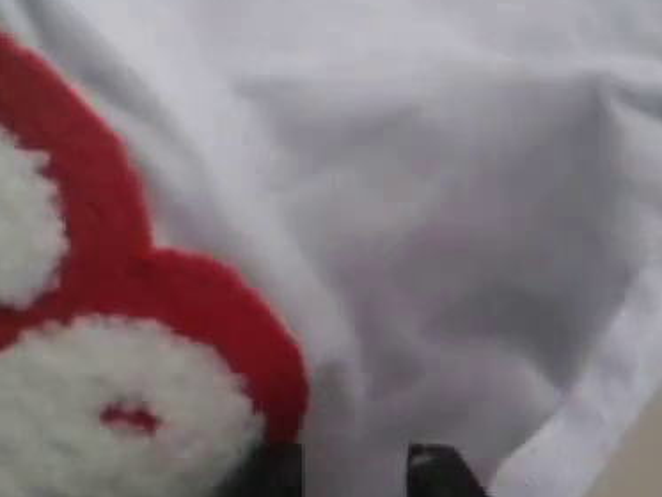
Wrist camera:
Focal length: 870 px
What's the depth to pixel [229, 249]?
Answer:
approx. 11.0 cm
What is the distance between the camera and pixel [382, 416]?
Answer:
approx. 12.6 cm
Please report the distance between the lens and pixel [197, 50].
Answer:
approx. 11.0 cm
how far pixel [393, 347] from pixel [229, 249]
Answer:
approx. 3.1 cm
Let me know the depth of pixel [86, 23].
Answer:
approx. 10.2 cm
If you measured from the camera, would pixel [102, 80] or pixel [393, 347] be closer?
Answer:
pixel [102, 80]
